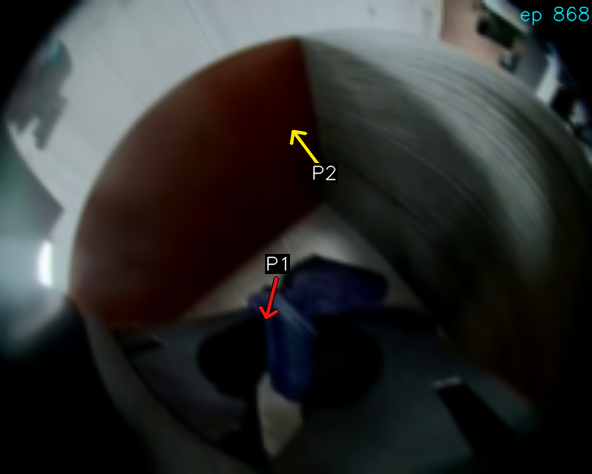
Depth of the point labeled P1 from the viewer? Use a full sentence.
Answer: The distance between the lens and the point labeled P1 is 80 millimetres.
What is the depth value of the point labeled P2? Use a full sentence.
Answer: Judging by eye, the point labeled P2 is 67 millimetres from the camera.
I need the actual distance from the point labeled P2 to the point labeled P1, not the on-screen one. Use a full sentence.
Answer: The point labeled P1 lies at a distance from the point labeled P2 of about 111 millimetres.
